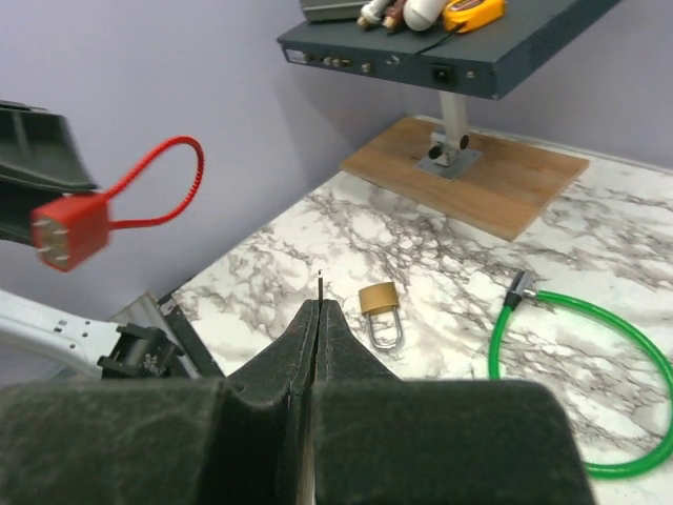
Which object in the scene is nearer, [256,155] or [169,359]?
[169,359]

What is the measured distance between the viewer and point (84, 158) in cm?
66.3

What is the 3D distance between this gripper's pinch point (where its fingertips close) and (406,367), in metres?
0.424

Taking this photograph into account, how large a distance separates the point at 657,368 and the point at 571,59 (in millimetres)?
489

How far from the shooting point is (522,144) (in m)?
0.782

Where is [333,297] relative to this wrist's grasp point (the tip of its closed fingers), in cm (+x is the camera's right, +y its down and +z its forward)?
(-0.3, 4.9, 52.1)

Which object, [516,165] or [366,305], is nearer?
[366,305]

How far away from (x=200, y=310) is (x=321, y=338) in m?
0.691

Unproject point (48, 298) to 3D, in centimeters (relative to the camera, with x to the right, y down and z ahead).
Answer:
(-51.2, 7.7, 72.0)

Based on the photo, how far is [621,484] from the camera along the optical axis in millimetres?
387

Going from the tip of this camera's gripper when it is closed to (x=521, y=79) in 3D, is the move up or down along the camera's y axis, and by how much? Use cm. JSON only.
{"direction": "up", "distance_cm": 20.5}

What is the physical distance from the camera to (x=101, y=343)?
0.511 meters

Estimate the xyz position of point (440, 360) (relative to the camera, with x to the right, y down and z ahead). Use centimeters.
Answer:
(13.1, 13.7, 53.5)

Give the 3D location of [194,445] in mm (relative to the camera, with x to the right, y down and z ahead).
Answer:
(-11, 15, 32)

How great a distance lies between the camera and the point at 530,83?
740 mm

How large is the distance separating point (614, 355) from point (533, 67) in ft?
1.105

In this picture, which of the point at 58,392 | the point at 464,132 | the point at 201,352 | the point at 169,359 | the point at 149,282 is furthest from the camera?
the point at 149,282

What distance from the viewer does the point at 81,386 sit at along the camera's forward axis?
3.6cm

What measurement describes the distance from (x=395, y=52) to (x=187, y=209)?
507 millimetres

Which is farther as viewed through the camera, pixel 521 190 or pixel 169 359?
pixel 521 190

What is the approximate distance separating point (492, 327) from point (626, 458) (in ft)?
0.637

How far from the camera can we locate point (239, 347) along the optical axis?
2.149 ft

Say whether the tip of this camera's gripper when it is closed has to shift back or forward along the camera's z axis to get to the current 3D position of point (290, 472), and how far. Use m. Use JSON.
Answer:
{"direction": "back", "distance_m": 0.086}

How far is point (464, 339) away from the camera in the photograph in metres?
0.545

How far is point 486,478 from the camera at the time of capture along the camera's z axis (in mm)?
30

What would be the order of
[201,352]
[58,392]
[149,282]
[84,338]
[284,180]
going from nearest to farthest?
1. [58,392]
2. [84,338]
3. [201,352]
4. [149,282]
5. [284,180]

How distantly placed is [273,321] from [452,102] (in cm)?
46.9
